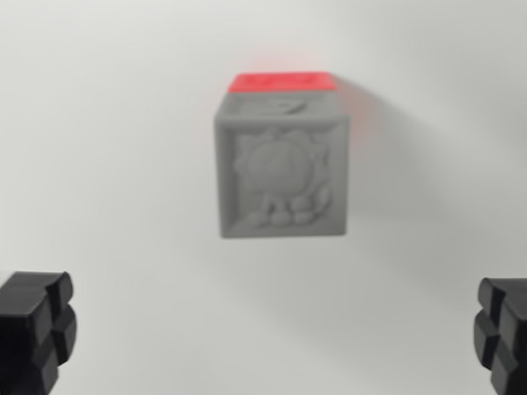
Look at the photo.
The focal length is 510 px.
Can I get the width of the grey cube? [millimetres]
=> 54
